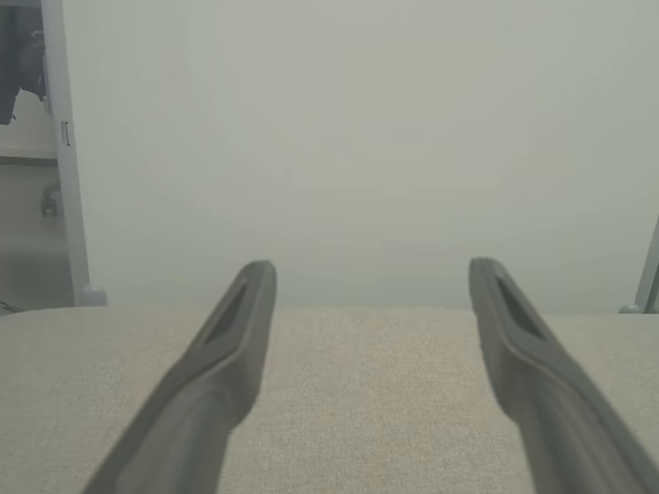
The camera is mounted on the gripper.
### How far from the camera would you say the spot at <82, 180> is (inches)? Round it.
About 32 in.

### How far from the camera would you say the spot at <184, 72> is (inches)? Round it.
About 29 in.

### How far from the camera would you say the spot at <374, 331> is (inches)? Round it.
About 19 in.

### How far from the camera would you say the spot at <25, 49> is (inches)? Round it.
About 93 in.

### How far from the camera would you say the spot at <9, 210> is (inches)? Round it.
About 88 in.

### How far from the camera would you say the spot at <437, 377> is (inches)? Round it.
About 16 in.

